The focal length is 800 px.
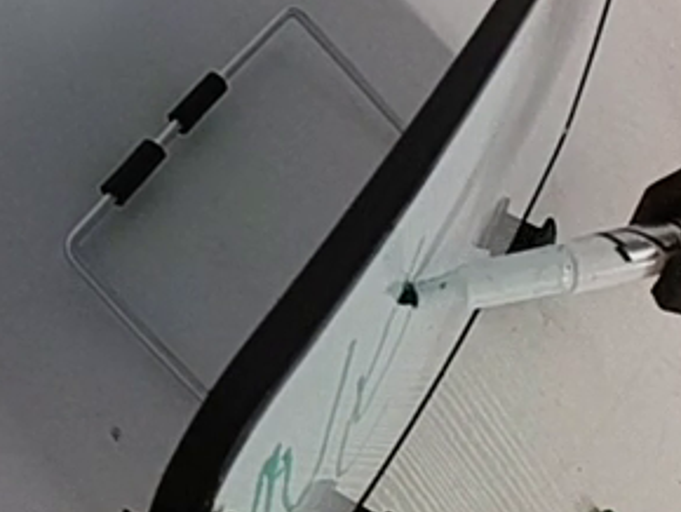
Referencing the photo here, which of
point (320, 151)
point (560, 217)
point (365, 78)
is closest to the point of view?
point (320, 151)

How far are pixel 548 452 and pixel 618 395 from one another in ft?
0.195

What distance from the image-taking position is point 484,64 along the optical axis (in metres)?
0.118

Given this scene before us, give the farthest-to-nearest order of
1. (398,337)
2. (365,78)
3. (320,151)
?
(365,78) > (320,151) > (398,337)

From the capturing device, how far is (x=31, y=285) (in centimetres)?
26.8

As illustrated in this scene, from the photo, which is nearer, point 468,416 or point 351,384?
point 351,384

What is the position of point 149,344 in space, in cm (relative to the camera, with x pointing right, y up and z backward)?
(-6.9, -3.3, -28.4)

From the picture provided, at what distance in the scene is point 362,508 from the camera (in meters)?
0.300

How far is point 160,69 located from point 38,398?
0.143 m

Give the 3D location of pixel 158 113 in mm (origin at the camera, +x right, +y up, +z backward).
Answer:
(-73, 57, -311)

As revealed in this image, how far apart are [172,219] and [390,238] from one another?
0.213m

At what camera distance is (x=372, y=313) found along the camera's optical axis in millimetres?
116

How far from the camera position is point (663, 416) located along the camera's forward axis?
16.37 inches

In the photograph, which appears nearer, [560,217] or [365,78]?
[365,78]

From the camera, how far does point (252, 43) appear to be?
1.128 feet

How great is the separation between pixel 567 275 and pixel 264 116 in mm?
218

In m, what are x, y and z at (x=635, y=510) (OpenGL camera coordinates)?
(0.156, -0.134, -0.388)

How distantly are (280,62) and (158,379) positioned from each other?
0.498 ft

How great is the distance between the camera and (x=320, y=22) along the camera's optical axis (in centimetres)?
36.6

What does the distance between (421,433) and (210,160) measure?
14.4cm

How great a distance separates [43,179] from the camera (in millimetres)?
280

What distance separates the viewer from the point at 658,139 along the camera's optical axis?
48.1 cm
